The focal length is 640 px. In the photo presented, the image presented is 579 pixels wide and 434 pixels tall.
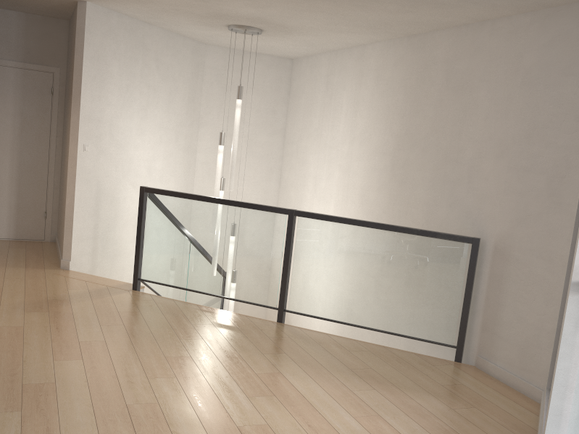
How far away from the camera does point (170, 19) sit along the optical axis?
690 cm

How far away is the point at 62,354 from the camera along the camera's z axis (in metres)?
4.33

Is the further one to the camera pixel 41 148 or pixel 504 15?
pixel 41 148

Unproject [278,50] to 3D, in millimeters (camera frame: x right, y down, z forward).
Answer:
(-135, -2120, 8262)

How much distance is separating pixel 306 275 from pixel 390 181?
4.82ft

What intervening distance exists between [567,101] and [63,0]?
4906 mm

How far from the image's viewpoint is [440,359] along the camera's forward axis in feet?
16.5

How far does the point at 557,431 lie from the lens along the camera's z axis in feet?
9.69

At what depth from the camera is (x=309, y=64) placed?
331 inches

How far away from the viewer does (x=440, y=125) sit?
5.61m

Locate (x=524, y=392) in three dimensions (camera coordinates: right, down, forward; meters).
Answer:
(1.66, 1.24, 4.44)

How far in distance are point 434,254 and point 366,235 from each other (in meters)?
0.58

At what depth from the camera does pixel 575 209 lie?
13.6 feet

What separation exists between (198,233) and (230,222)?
1.16ft

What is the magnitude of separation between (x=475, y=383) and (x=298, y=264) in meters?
1.79

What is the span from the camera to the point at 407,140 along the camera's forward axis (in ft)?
20.0

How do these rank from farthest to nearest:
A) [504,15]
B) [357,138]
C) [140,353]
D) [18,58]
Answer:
1. [18,58]
2. [357,138]
3. [504,15]
4. [140,353]

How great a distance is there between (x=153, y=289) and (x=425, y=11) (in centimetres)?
367

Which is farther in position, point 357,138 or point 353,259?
point 357,138

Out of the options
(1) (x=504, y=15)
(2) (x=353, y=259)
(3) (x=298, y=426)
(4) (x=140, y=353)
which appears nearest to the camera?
(3) (x=298, y=426)

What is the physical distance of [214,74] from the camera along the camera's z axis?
28.2 feet

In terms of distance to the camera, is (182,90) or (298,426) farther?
(182,90)

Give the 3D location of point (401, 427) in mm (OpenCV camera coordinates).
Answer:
(656, 1232, 3696)
